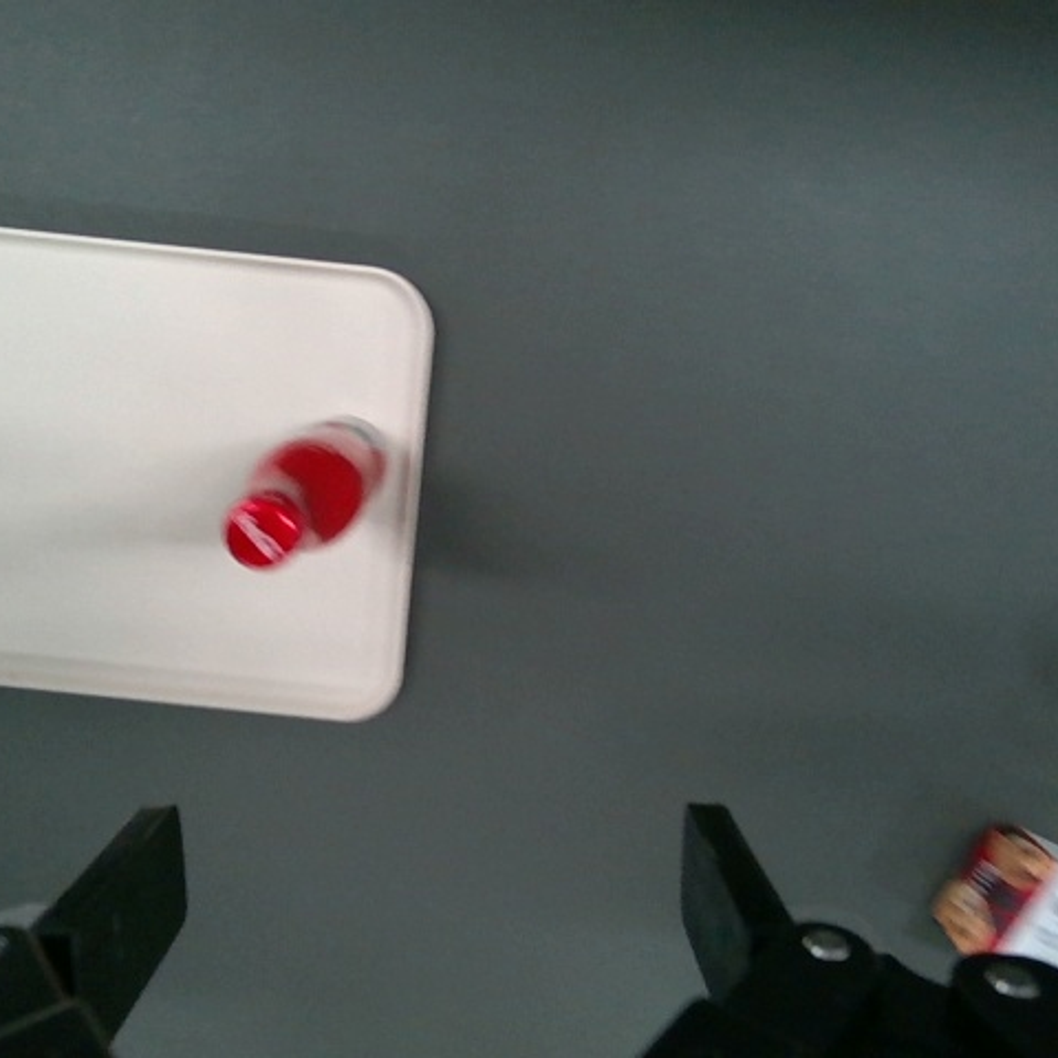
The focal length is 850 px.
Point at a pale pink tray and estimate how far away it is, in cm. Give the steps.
Location: (5, 441)
Opposite edges: (57, 690), (104, 240)
Span in the image = sqrt((104 - 57)^2 + (690 - 240)^2) = 452 px
True span ≈ 26.6 cm
Distance from the camera = focal length * true span / span in the image = 850 * 26.6 / 452 = 50.0 cm
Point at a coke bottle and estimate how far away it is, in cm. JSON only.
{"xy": [303, 501], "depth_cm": 32.9}
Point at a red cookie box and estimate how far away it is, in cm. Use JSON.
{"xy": [1052, 895], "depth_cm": 51.6}
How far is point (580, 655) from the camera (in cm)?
51.7
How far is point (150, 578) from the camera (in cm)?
50.2
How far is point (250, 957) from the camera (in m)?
0.564
